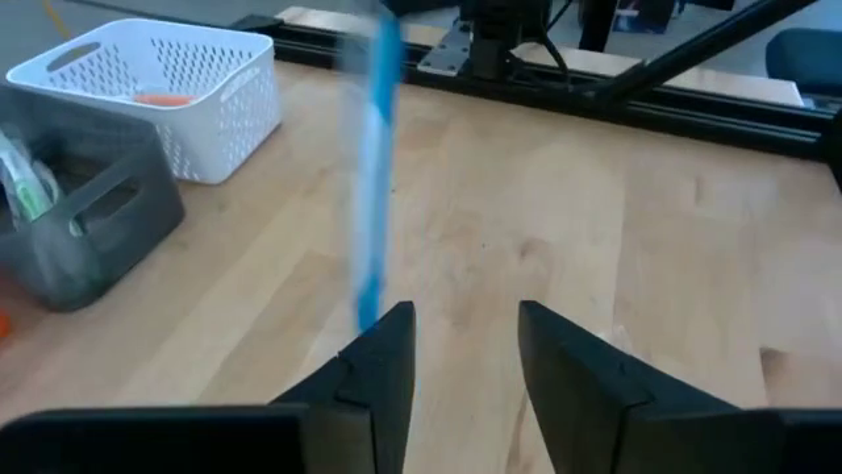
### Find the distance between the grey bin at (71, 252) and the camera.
Depth: 278 mm.

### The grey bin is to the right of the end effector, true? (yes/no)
No.

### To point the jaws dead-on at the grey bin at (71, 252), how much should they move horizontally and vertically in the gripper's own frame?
Move 243 mm to the left and 46 mm down.

